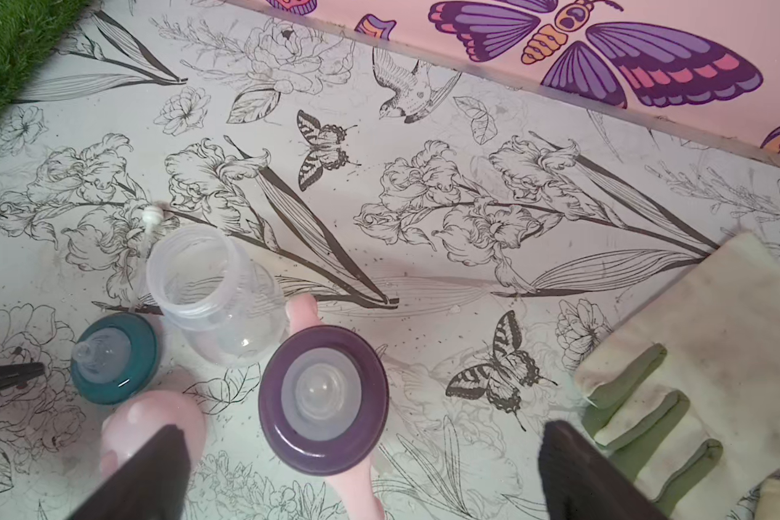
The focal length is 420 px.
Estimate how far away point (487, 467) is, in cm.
32.2
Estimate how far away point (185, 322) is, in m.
0.250
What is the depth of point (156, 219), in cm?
39.8
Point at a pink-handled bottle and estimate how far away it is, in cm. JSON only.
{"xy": [325, 386], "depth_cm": 20.4}
